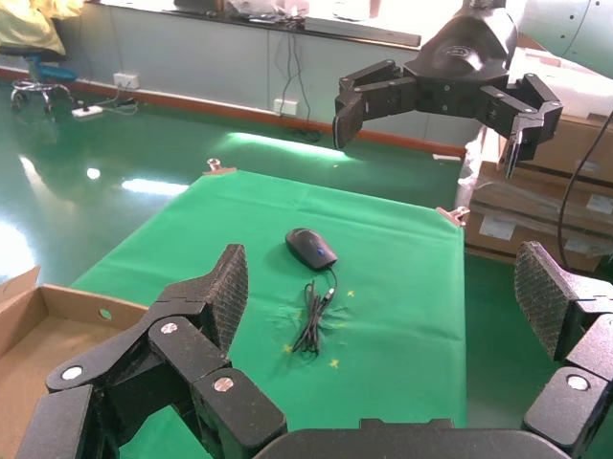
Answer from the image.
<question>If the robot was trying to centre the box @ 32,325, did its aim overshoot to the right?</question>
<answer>Yes</answer>
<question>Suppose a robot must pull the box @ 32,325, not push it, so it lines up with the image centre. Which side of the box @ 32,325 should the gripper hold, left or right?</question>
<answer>Right</answer>
